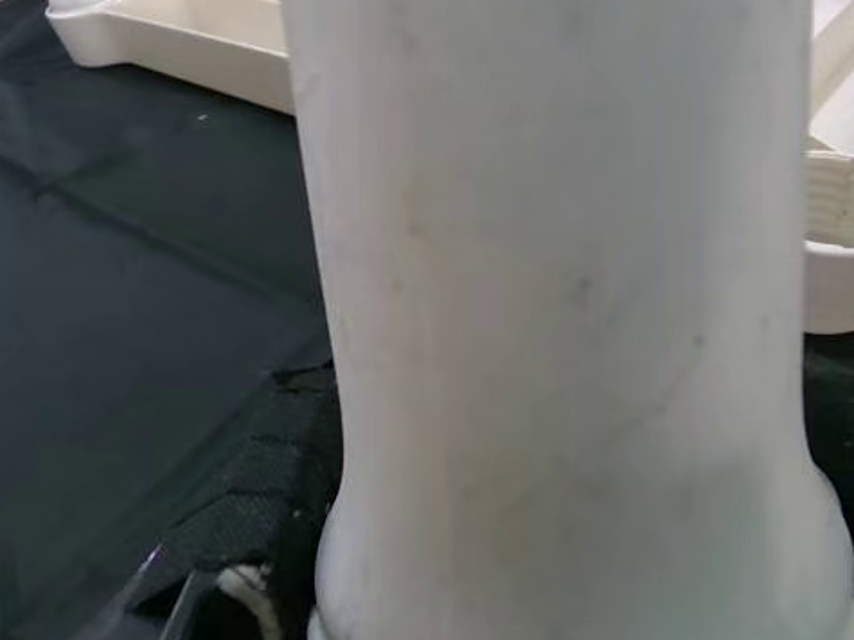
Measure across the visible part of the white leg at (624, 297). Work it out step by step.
Physical span ≈ 4.0 cm
Edges: (330, 315), (800, 287)
Span in pixels = √((800 - 330)² + (315 - 287)²) = 471 px
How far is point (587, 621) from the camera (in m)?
0.056
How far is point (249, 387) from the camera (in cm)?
25.6
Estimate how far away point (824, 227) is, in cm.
25.9
